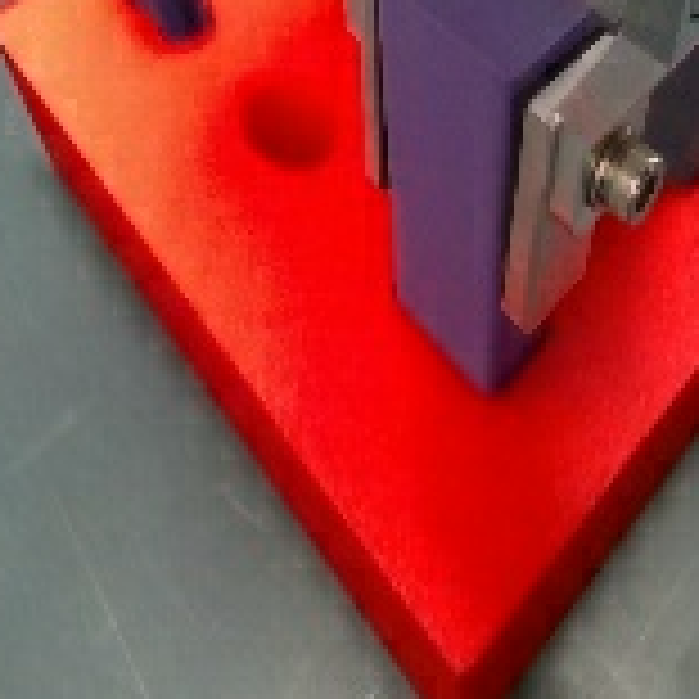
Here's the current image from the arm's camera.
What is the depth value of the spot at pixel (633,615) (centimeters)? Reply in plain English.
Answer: Close to 18.2 cm.
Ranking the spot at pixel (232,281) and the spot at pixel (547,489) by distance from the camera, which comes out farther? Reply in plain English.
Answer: The spot at pixel (232,281) lies farther out.
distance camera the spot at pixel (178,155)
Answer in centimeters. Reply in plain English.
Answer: It's roughly 21.0 cm from the lens.
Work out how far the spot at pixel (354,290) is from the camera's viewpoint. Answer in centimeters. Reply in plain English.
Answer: The depth is 18.0 cm.
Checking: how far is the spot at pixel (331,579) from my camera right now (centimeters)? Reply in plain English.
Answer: 19.9 cm from the camera.
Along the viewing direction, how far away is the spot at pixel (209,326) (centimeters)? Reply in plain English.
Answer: I'd say 18.1 cm.
